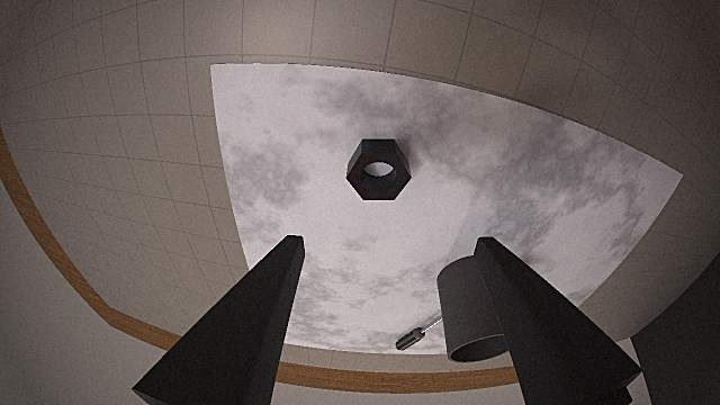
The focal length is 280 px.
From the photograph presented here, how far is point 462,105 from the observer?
169 millimetres

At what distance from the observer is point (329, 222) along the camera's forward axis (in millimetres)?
242

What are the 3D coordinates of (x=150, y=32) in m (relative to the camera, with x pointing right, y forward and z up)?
(-0.153, 0.134, 0.124)

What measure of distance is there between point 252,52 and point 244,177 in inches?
4.00

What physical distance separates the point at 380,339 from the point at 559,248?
0.960 feet

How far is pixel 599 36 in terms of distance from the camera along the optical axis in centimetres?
12.1

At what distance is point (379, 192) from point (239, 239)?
0.161 metres

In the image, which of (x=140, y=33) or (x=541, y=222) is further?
(x=541, y=222)

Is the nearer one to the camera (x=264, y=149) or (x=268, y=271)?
(x=268, y=271)

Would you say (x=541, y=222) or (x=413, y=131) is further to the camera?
(x=541, y=222)

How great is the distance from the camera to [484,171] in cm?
20.1

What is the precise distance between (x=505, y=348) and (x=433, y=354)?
265mm

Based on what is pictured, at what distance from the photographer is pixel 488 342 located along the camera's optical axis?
249 millimetres

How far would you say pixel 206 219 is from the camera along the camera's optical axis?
0.819 ft

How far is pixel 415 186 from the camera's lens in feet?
0.700

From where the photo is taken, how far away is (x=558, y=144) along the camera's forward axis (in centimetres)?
18.0

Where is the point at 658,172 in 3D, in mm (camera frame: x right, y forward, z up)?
(339, 181, 34)
